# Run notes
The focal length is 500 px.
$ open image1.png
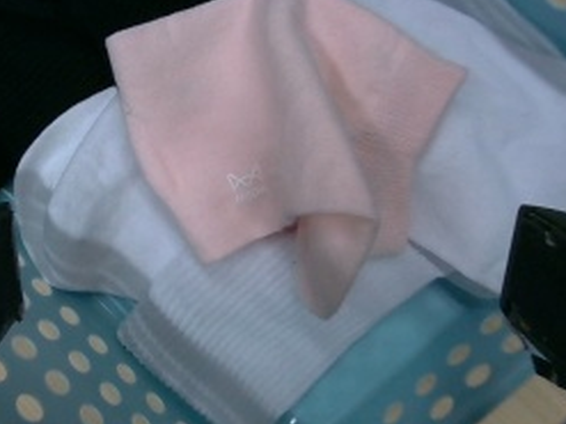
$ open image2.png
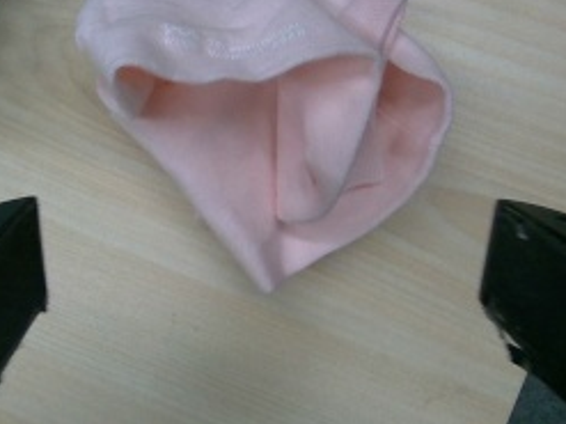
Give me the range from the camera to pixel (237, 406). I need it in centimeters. 20.3
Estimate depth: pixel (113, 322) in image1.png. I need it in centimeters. 19.8
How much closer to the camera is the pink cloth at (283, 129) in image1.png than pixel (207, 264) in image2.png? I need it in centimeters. 5.6
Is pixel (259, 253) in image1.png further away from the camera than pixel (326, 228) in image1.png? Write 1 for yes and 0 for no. 1
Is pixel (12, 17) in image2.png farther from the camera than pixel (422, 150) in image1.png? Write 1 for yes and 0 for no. 1
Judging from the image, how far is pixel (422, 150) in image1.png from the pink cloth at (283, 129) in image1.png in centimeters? 4.7
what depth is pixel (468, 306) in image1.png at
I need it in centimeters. 19.5
